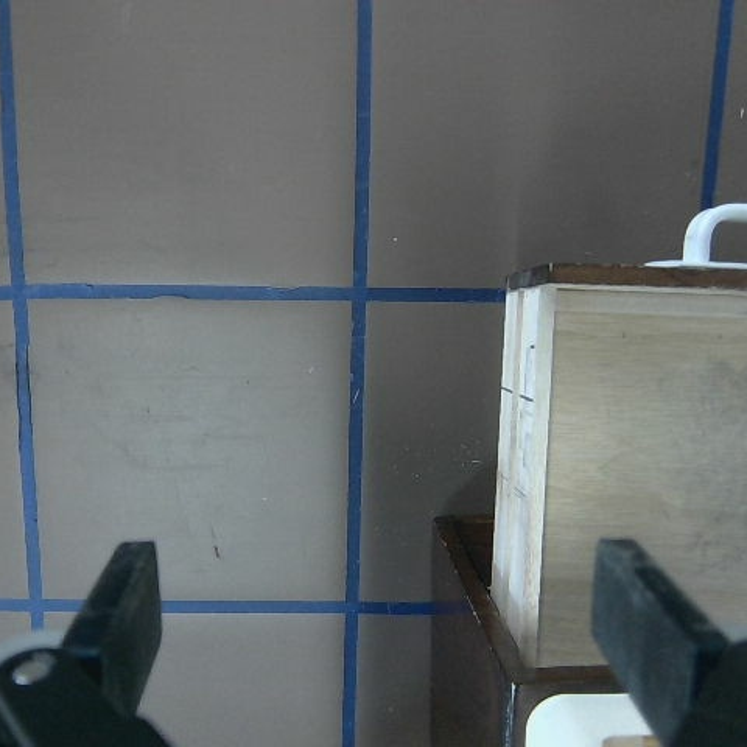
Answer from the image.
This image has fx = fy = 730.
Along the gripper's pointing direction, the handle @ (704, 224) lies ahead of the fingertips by 225 millimetres.
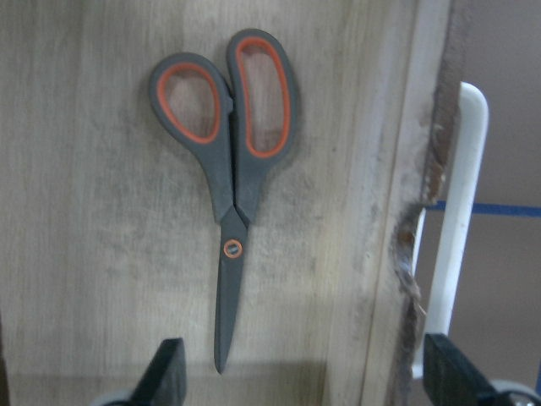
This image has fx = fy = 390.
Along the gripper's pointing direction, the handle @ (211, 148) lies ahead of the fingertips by 38 millimetres.
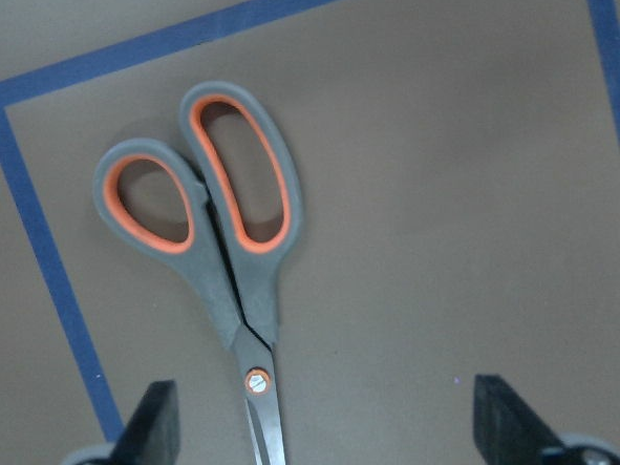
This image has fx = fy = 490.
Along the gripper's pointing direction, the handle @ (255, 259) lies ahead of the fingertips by 28 millimetres.
